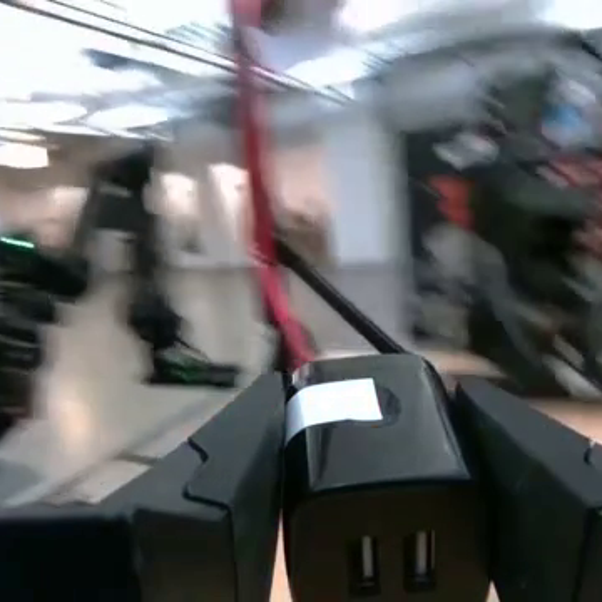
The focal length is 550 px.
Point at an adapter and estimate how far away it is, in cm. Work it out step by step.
Position in the image: (383, 502)
Edges: (285, 489), (468, 474)
Span in the image = √((468 − 285)² + (489 − 474)²) = 184 px
Physical span ≈ 2.6 cm
Distance from the camera = focal length × physical span / span in the image = 550 × 2.6 / 184 = 7.8 cm
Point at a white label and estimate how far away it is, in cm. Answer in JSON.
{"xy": [331, 402], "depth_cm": 9.3}
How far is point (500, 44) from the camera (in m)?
2.871
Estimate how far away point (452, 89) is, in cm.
298.4
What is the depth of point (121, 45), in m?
3.085
